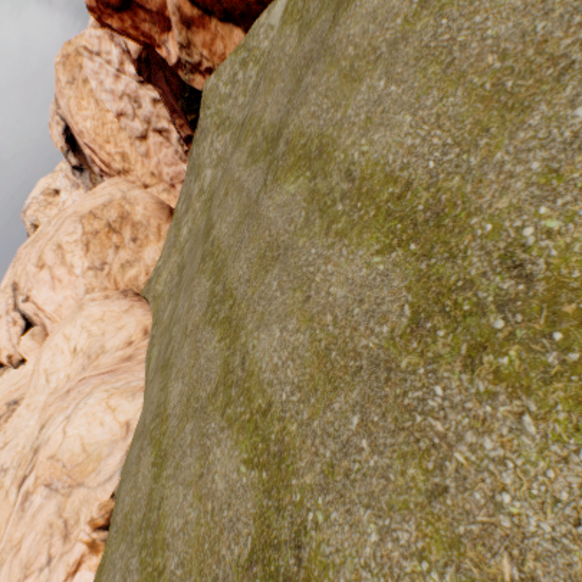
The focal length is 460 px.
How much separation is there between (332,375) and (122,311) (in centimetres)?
2028

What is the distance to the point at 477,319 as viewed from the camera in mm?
3773

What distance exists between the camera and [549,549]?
2.80 meters

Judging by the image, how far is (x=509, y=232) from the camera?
389 cm

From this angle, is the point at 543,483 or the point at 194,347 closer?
the point at 543,483

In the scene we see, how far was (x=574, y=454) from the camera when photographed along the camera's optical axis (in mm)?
2926

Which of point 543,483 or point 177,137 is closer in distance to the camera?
point 543,483

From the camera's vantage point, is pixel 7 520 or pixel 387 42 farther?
pixel 7 520

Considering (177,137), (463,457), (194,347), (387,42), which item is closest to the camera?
(463,457)

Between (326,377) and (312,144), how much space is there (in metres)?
4.16

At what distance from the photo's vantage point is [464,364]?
3.70m

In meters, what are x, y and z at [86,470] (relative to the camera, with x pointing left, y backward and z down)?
(6.41, -13.57, 5.62)

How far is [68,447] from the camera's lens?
1448 cm

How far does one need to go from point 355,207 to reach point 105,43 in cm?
6402

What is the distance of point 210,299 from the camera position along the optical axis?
406 inches

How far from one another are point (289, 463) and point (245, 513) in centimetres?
97

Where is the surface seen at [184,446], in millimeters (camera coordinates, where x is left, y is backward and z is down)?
(1880, -7788, 2697)

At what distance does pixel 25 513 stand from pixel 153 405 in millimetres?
6685

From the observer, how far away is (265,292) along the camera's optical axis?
7314 mm

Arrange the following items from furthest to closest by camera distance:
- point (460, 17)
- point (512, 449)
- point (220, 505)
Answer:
point (220, 505) → point (460, 17) → point (512, 449)

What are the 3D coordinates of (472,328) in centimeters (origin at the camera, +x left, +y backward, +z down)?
(-136, -378, 29)

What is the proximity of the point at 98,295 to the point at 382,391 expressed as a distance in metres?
24.5

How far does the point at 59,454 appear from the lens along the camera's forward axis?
14431 millimetres
